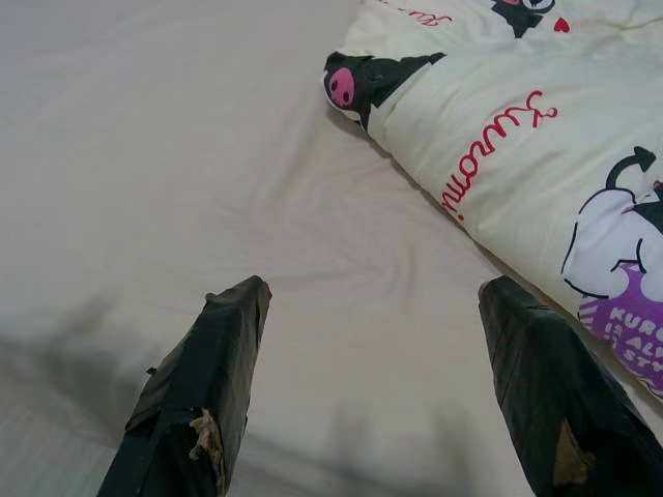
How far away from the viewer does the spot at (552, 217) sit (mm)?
311 millimetres
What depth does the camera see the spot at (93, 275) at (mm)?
402 millimetres
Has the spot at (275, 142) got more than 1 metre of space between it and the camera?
no
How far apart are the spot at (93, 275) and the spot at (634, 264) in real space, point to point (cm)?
44.5 centimetres
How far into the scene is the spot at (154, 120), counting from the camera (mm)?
537 millimetres
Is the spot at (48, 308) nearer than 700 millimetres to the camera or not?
yes
